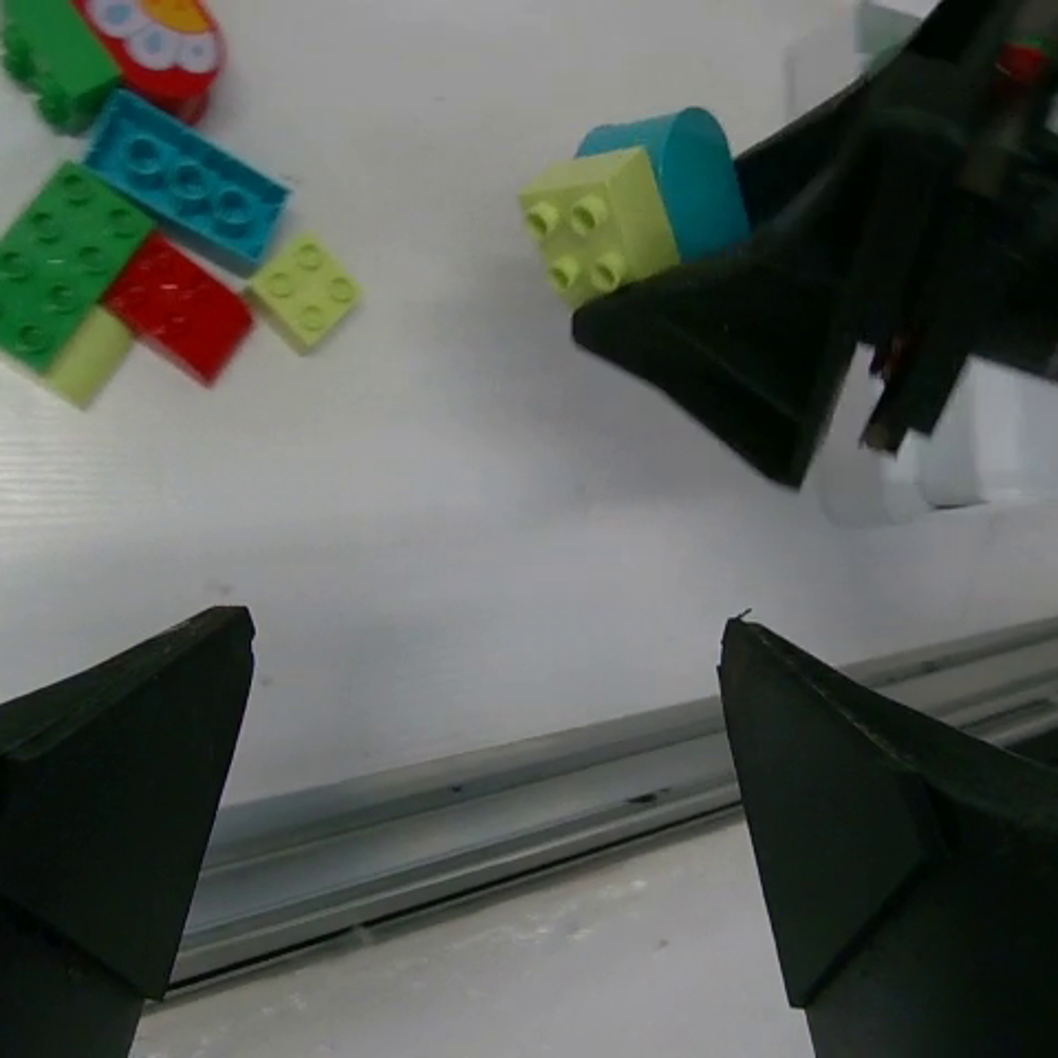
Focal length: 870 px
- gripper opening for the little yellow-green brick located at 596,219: 35 millimeters
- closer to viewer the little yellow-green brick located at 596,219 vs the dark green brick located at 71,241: The little yellow-green brick
